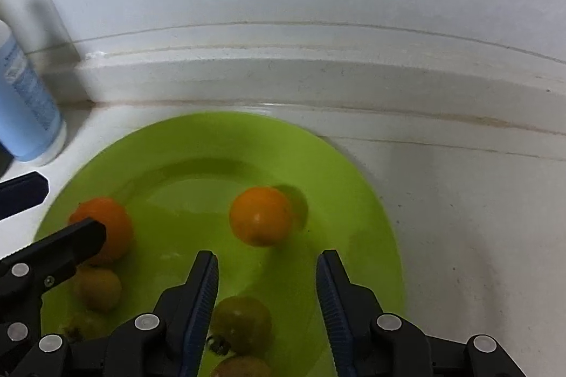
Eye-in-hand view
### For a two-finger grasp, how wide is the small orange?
Roughly 3.3 centimeters.

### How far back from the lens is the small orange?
16.1 centimeters.

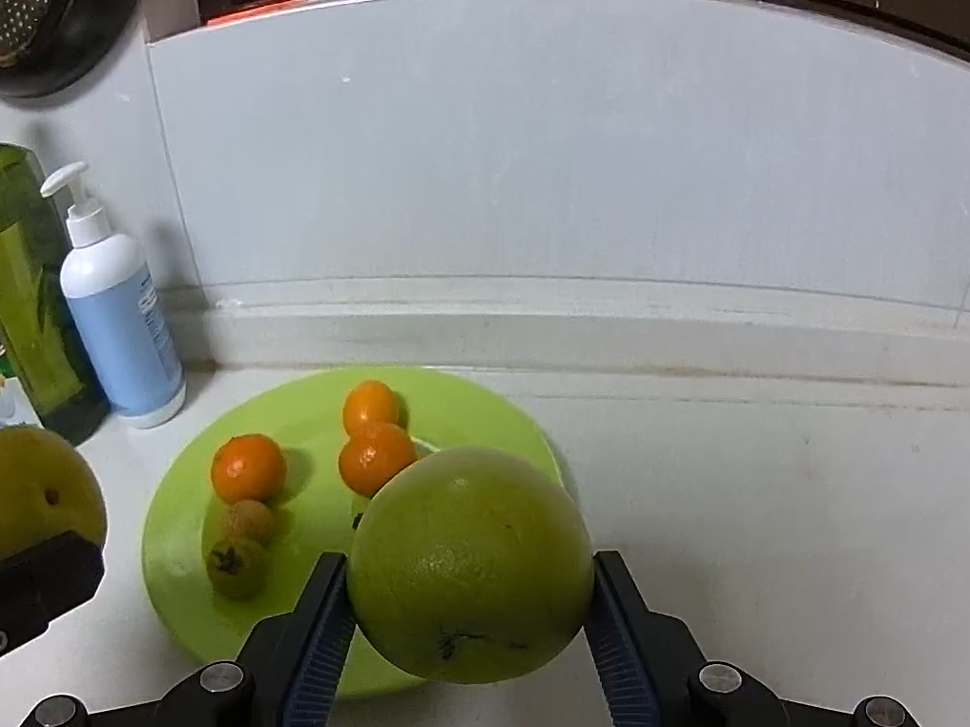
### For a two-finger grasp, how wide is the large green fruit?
Roughly 4.6 centimeters.

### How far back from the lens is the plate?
28.2 centimeters.

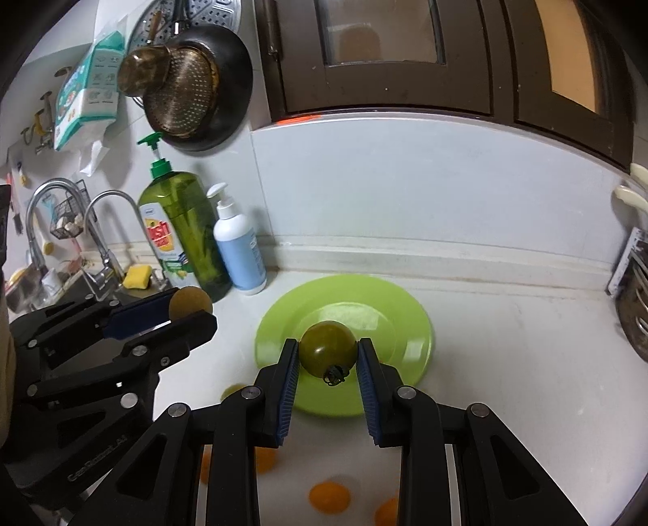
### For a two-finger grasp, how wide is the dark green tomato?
Roughly 2.8 centimeters.

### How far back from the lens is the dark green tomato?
10.8 centimeters.

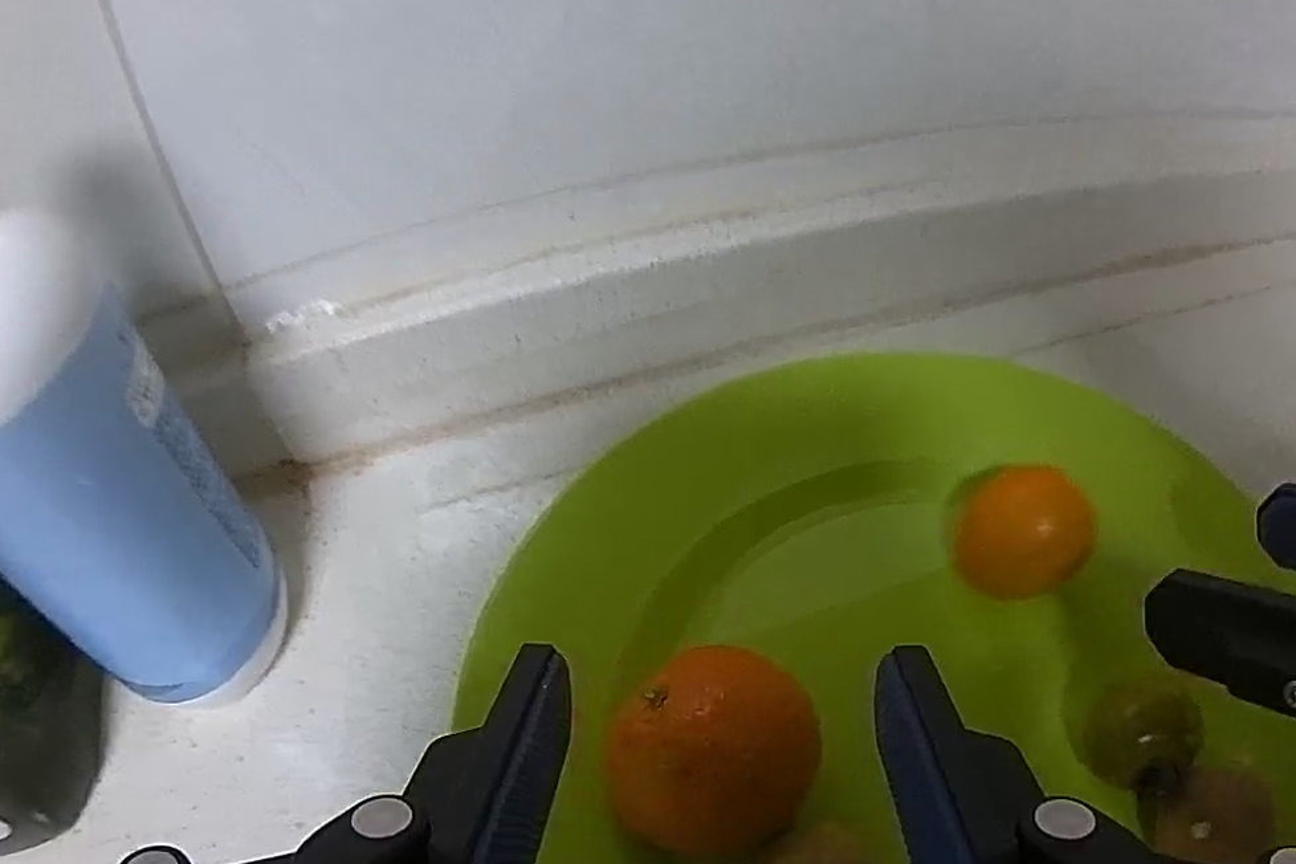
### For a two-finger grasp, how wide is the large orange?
Roughly 4.1 centimeters.

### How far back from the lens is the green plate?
18.8 centimeters.

